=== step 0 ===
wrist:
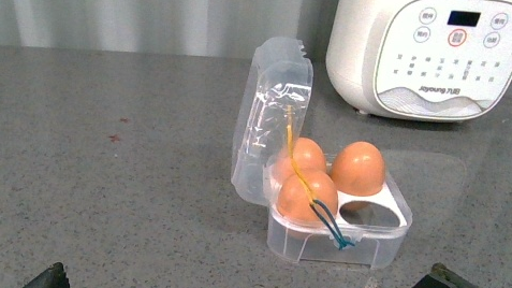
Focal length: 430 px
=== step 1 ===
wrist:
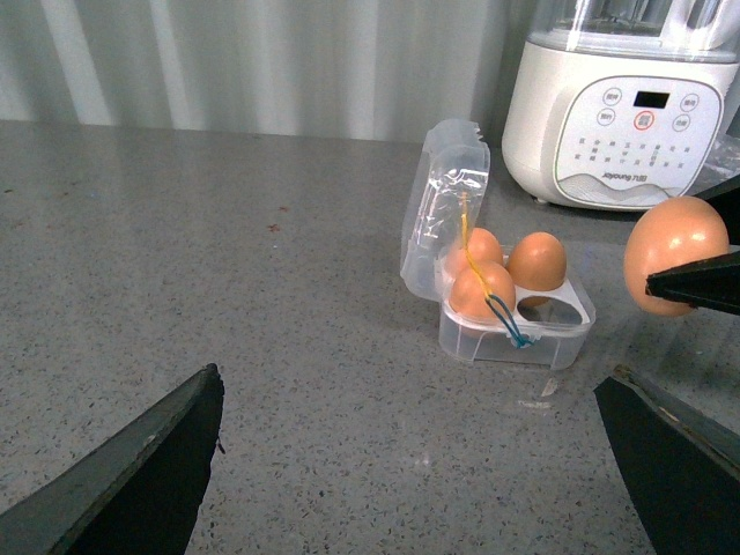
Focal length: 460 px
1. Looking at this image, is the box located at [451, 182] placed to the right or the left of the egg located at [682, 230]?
left
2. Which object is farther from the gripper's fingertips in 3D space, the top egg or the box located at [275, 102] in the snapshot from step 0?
the top egg
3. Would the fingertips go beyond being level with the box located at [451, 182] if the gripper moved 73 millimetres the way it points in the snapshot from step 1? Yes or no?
no
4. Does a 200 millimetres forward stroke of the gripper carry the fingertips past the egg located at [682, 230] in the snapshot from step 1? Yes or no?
yes
